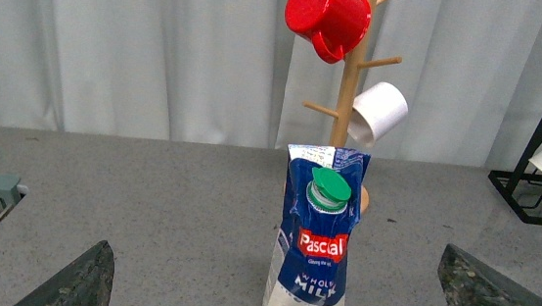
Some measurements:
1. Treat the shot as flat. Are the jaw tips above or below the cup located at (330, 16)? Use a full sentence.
In the shot, the jaw tips are below the cup located at (330, 16).
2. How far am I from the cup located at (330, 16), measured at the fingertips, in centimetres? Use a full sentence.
From the fingertips, the distance to the cup located at (330, 16) comes to 36.4cm.
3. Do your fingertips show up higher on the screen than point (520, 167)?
No.
